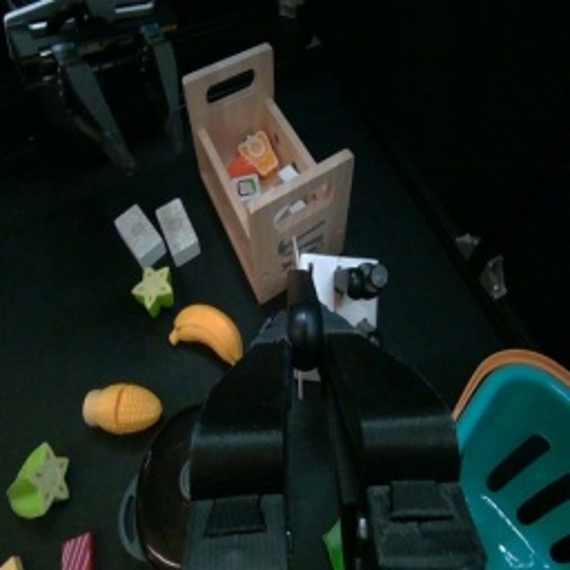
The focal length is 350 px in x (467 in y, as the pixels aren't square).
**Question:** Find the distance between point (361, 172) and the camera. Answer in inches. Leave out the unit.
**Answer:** 21.4

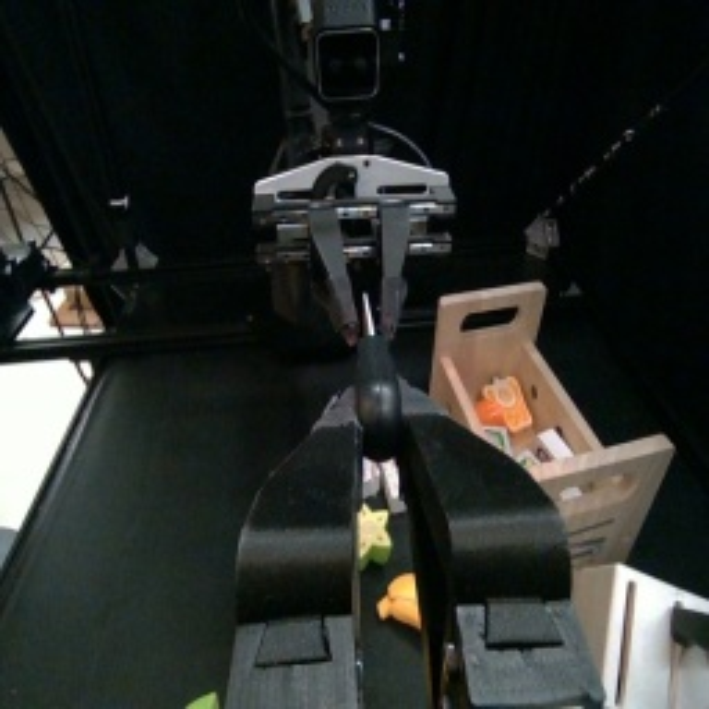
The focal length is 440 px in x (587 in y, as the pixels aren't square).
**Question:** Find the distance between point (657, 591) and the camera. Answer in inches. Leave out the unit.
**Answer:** 10.3

